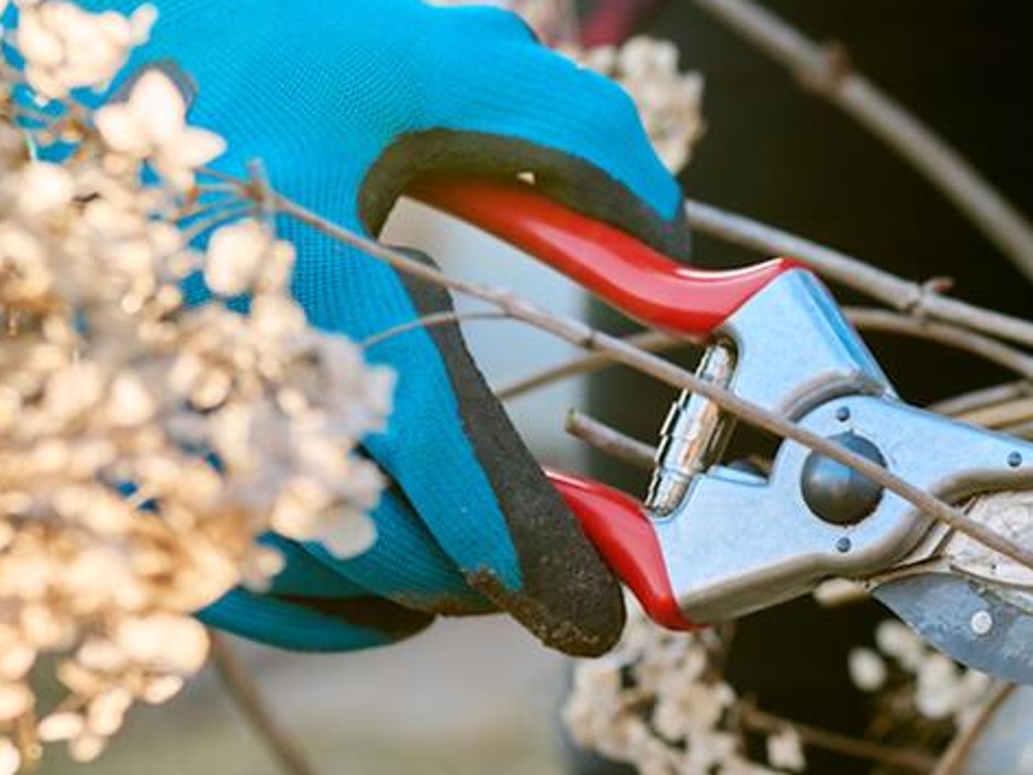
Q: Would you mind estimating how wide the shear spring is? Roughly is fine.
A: The shear spring: about 11 mm.
